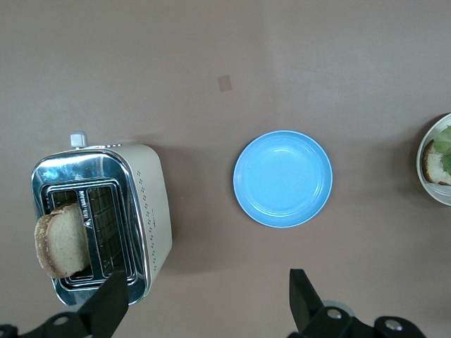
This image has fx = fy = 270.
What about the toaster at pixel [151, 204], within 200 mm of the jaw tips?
No.
